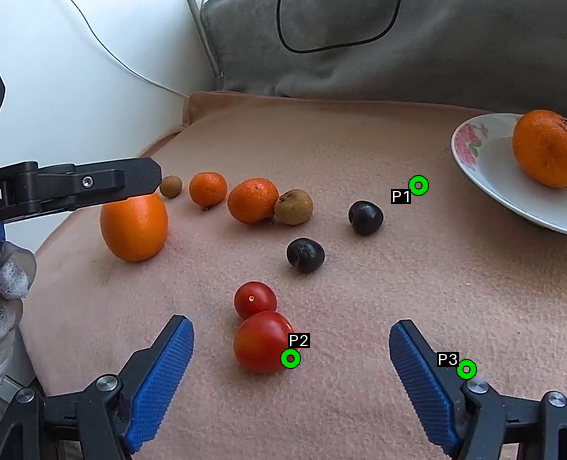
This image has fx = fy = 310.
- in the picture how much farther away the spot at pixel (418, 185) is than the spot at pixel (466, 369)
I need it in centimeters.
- About 11.7 cm.
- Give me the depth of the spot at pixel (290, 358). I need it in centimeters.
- About 14.5 cm.
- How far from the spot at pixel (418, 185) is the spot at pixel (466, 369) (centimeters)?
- About 16.0 cm.
